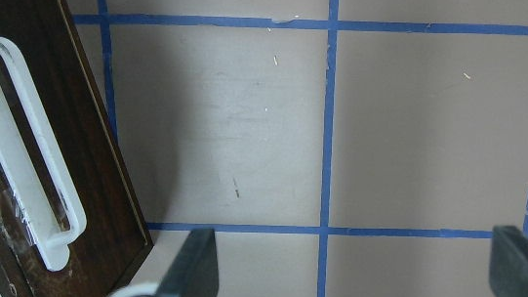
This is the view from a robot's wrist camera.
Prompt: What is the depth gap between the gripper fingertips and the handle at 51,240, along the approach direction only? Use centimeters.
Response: 17.5

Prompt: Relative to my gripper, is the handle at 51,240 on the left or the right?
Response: left

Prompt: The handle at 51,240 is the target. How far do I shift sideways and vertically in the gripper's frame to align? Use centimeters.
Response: left by 22.4 and down by 8.8

